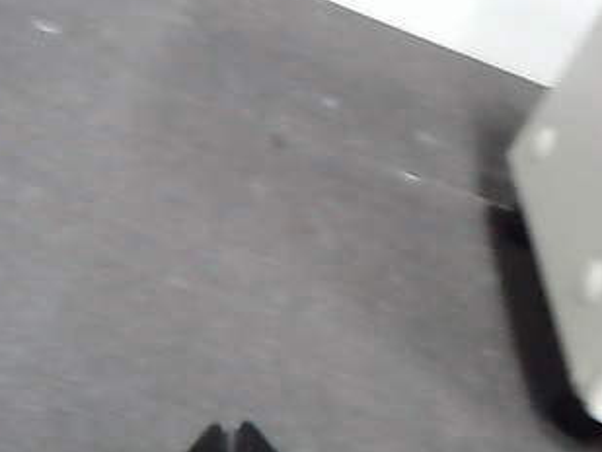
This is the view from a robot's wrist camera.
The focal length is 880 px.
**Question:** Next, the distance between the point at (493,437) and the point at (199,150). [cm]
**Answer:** 19.4 centimetres

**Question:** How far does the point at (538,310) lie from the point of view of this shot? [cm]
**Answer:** 43.5 centimetres

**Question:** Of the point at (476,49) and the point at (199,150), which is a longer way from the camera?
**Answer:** the point at (476,49)

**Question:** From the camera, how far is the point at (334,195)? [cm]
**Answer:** 45.0 centimetres

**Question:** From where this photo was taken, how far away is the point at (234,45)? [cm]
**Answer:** 56.2 centimetres

